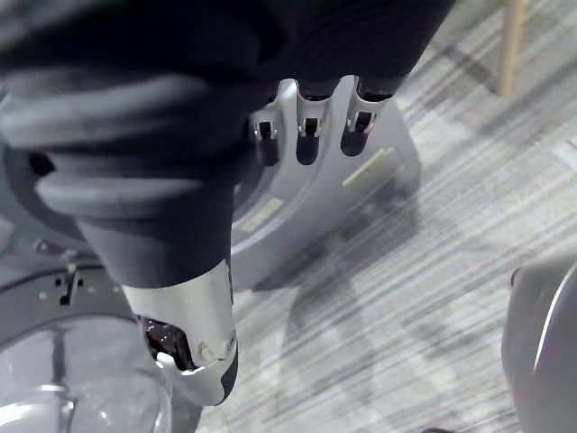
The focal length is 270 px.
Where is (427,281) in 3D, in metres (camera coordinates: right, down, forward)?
(0.294, 0.111, 0.547)

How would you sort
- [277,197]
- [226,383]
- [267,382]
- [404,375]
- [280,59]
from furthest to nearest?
[267,382]
[404,375]
[277,197]
[226,383]
[280,59]

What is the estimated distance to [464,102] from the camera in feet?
1.855

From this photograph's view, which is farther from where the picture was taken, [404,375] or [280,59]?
[404,375]

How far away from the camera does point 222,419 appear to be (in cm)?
79.2

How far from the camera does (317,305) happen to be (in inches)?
26.71

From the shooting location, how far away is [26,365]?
307 mm

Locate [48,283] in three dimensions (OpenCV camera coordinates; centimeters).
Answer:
(-30.0, 7.3, 34.7)

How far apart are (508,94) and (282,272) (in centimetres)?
62.9

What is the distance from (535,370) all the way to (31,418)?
48.3cm

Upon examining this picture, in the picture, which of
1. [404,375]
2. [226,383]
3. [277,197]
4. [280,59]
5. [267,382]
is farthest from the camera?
[267,382]

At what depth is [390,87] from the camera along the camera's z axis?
0.099 metres

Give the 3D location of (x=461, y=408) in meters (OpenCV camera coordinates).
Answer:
(0.319, 0.323, 0.479)

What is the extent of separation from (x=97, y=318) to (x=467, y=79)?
2.627 ft

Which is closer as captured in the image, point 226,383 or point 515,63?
point 226,383

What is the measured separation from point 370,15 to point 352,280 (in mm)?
624

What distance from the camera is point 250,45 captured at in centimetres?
4.7

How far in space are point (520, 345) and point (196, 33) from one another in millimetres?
267

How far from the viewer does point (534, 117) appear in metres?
0.493

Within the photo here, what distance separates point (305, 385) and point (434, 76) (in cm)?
78.1

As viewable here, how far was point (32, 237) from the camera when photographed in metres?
0.312

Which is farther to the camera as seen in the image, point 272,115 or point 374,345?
point 374,345

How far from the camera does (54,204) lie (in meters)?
0.060
